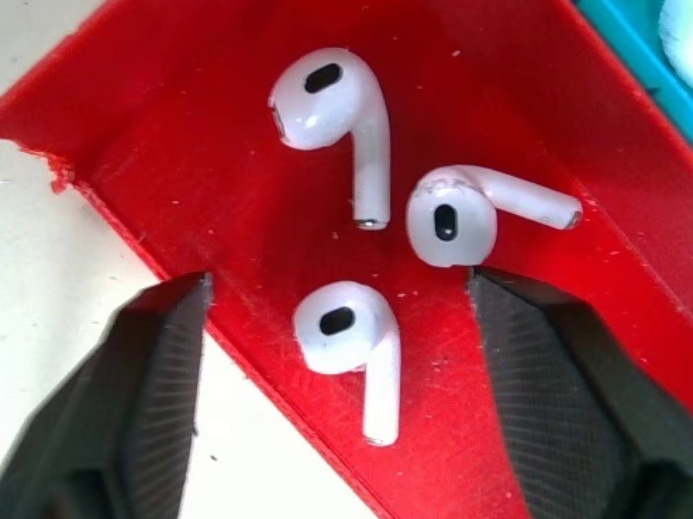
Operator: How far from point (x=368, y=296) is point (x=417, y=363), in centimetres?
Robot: roughly 1.9 centimetres
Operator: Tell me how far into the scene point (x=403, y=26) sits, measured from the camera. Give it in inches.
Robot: roughly 4.2 inches
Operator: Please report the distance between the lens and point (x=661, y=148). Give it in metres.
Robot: roughly 0.083 metres
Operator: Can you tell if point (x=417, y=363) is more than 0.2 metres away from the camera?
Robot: no
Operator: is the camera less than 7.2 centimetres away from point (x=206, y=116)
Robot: no
